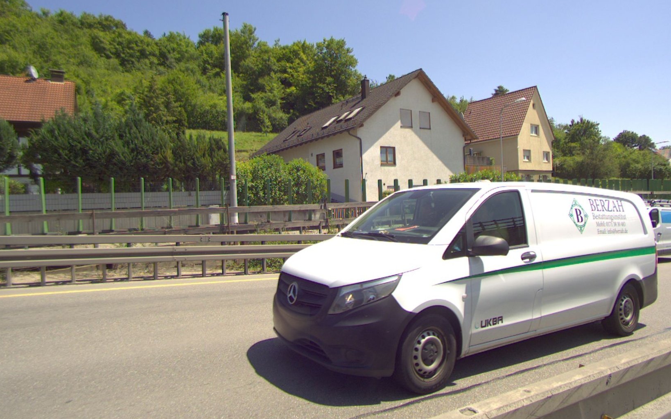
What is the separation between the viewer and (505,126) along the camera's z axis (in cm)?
4251

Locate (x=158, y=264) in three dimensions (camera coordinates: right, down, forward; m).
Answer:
(-4.14, 1.24, 9.35)

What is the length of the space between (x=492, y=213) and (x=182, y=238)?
641cm

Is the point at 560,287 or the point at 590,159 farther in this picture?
the point at 590,159

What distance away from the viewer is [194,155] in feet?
57.3

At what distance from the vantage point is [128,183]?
1688 centimetres

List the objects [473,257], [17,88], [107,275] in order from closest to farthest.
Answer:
[473,257], [107,275], [17,88]

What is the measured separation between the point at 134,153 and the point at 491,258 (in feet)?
51.2

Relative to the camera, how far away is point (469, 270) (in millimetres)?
3915

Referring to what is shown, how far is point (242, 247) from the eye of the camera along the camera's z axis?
373 inches

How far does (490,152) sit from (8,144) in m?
40.9

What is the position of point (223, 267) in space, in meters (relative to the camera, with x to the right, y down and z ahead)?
(-2.71, 1.35, 9.66)

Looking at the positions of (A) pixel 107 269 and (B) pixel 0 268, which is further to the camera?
(A) pixel 107 269

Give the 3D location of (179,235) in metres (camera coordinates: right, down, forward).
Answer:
(-3.44, 0.55, 8.80)

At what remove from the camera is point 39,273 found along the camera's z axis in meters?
7.36

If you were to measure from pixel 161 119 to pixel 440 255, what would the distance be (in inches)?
1083

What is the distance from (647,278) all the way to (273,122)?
54.6 m

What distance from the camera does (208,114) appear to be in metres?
53.2

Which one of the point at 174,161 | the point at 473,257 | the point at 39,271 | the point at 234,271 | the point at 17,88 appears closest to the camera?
the point at 473,257

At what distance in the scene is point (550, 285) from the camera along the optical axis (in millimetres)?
4329

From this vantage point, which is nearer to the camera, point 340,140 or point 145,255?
point 145,255

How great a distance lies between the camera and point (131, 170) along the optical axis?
1634cm

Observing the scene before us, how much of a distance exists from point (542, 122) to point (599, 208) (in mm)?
45777
